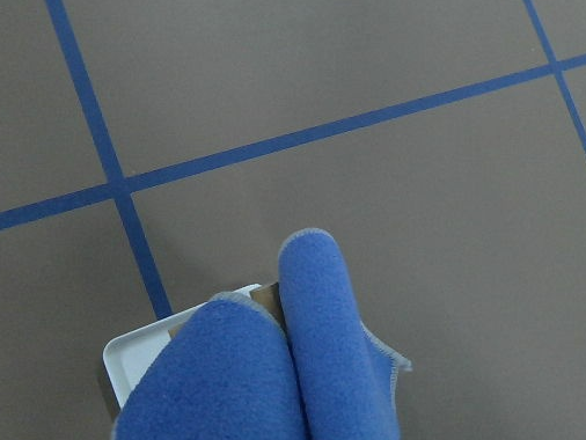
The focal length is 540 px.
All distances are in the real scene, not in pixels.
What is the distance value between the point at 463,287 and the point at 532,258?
74 mm

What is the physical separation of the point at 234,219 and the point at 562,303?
286mm

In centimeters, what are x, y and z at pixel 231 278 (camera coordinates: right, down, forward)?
(-4.1, 3.8, 35.7)

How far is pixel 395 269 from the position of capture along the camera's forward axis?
39.9 cm

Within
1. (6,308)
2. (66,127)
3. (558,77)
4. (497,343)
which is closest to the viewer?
(6,308)

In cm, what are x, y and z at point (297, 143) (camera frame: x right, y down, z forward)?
(0.3, -5.6, 38.9)

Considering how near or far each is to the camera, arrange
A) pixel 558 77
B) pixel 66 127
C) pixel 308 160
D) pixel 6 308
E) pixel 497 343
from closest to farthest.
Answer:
pixel 6 308 < pixel 66 127 < pixel 308 160 < pixel 497 343 < pixel 558 77

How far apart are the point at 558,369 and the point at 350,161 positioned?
24.2 centimetres

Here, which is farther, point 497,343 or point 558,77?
point 558,77

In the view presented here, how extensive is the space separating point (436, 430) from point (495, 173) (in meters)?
0.210

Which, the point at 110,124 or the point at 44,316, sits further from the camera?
the point at 110,124

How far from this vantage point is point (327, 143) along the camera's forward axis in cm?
39.7

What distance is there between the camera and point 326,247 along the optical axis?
17.9cm

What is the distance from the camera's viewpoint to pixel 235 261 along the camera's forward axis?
0.360 meters

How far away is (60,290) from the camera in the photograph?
0.324 m

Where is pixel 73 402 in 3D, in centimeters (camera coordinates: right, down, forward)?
(-12.6, 10.5, 31.6)

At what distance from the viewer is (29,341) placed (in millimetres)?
314

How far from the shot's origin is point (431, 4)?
45.3 centimetres

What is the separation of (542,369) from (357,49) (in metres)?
0.296

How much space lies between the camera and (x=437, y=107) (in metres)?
0.436

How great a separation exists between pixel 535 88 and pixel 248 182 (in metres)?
0.285

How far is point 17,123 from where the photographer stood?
0.331 metres

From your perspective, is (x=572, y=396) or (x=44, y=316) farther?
(x=572, y=396)
